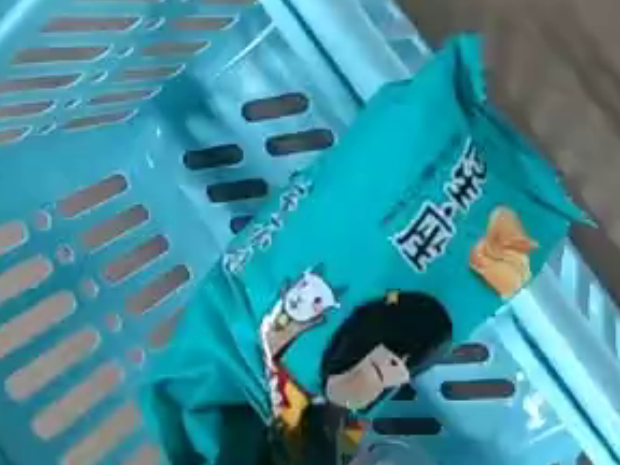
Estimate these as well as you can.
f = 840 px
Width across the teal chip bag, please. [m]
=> Around 0.044m
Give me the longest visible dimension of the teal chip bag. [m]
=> Around 0.087m
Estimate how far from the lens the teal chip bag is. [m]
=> Around 0.150m
